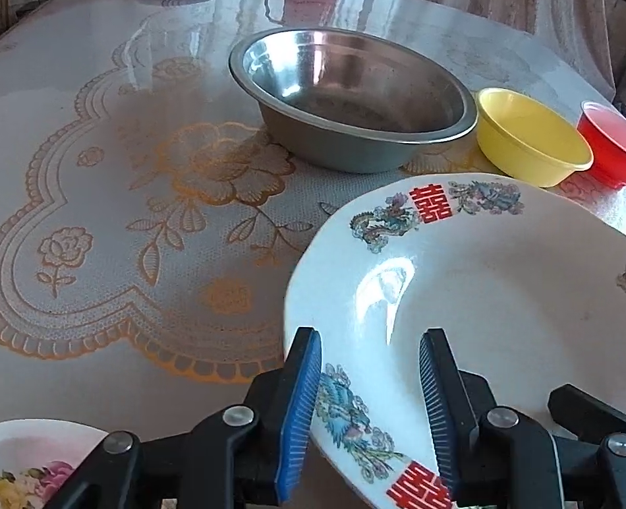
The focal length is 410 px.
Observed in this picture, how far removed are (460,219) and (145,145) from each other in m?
0.204

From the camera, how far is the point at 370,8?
546 millimetres

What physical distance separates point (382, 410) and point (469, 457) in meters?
0.073

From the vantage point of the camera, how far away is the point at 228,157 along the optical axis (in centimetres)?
25.3

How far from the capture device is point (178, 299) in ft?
0.599

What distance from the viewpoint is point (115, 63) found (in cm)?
31.9

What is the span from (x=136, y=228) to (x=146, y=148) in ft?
0.236

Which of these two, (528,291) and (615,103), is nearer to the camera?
(528,291)

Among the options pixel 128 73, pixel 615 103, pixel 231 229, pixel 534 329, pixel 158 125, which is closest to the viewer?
pixel 534 329

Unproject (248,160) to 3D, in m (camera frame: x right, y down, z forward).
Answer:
(-0.042, -0.060, 0.254)

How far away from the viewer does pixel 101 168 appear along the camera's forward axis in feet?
0.750

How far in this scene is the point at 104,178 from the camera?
8.80 inches

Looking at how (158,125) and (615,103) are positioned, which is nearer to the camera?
(158,125)

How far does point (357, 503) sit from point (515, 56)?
2.198 ft

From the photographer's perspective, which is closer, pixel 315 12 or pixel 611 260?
pixel 611 260

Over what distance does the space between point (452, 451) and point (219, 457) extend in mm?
45

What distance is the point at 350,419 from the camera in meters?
0.126

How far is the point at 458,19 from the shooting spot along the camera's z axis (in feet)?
2.060

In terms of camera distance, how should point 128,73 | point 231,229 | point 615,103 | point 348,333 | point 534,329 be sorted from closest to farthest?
point 348,333 < point 534,329 < point 231,229 < point 128,73 < point 615,103

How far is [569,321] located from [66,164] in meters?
0.311

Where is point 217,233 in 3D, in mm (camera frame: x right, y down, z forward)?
(-51, -11, 212)

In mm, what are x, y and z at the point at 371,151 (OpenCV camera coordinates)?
(33, -58, 223)

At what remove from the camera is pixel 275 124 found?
0.787 feet
